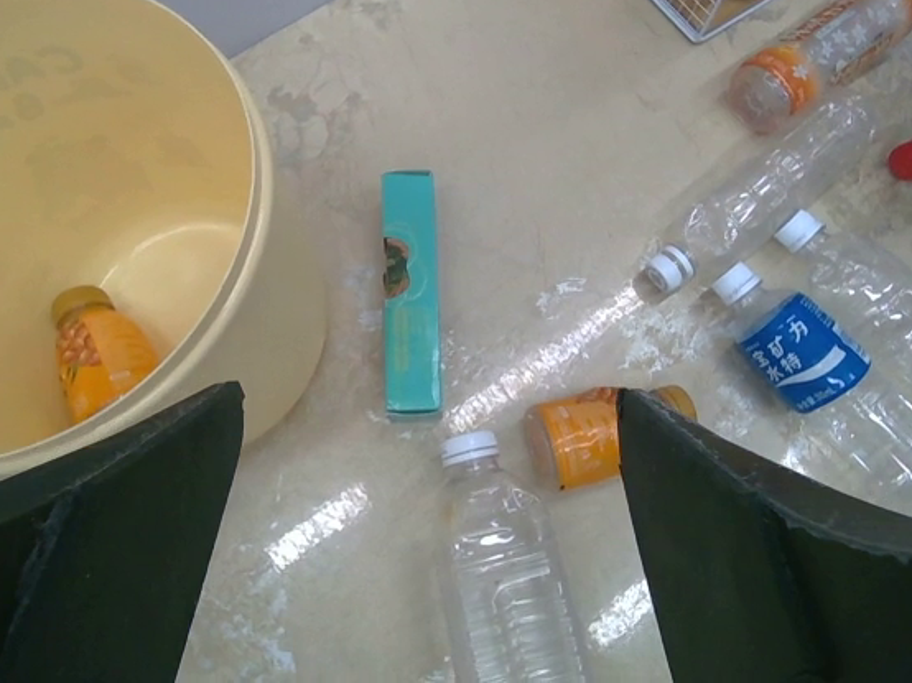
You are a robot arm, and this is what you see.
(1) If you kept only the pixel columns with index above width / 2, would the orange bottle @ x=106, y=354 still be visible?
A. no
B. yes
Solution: A
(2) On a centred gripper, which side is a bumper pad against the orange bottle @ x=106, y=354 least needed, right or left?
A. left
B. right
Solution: B
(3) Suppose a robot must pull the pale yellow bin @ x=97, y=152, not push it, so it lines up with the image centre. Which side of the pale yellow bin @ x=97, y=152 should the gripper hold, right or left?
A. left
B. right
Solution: B
